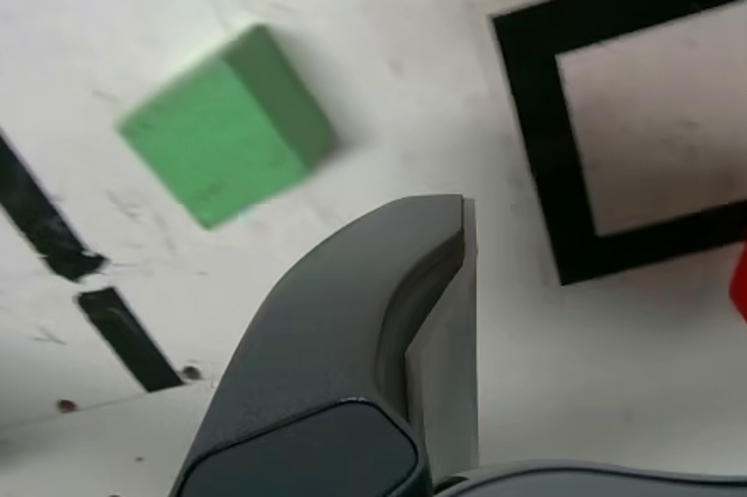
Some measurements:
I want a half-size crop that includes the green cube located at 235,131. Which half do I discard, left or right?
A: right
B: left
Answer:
A
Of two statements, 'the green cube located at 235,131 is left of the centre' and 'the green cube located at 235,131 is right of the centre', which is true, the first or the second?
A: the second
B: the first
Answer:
B
